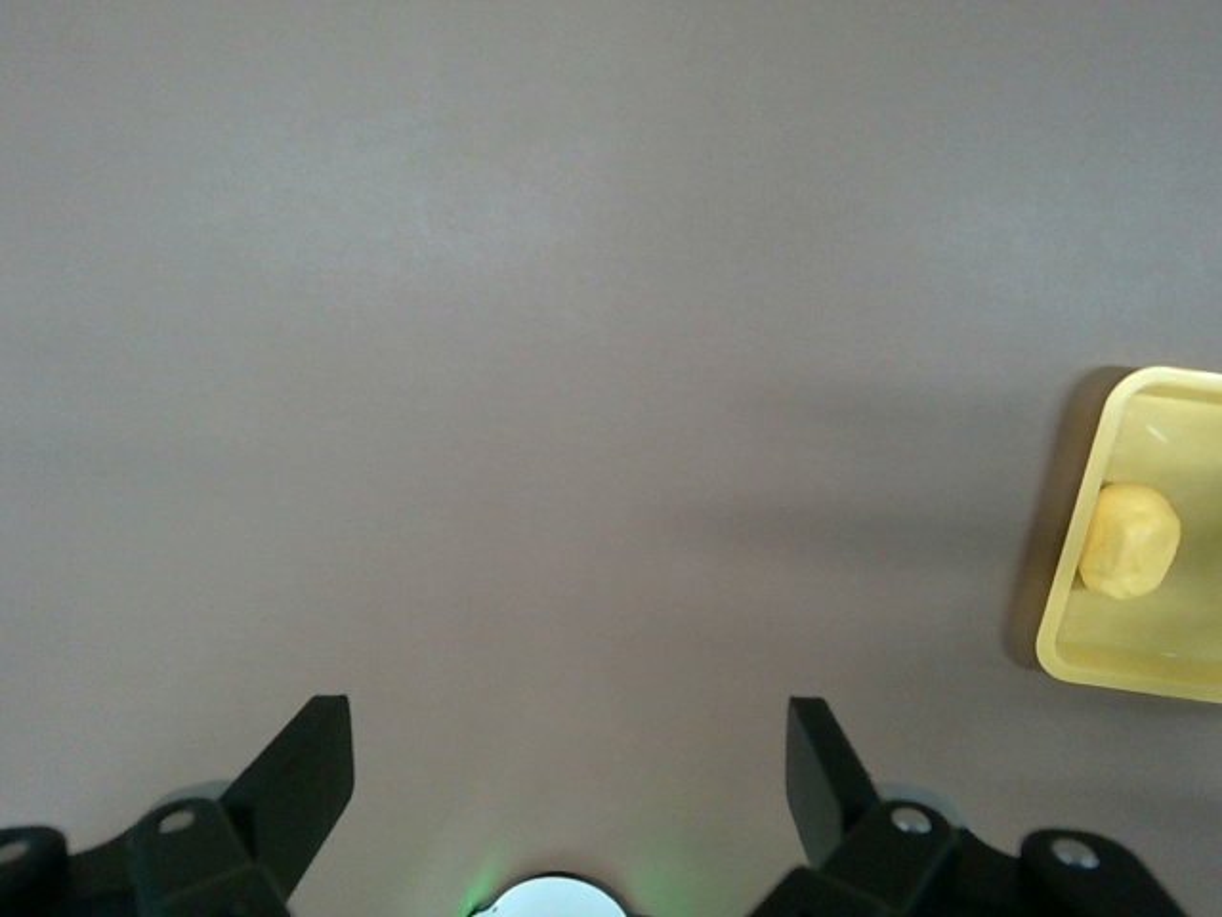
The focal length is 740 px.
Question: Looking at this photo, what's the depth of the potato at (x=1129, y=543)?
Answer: Roughly 569mm.

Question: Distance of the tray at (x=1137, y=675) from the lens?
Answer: Roughly 620mm.

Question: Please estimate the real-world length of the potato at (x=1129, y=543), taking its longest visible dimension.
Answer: Roughly 92mm.

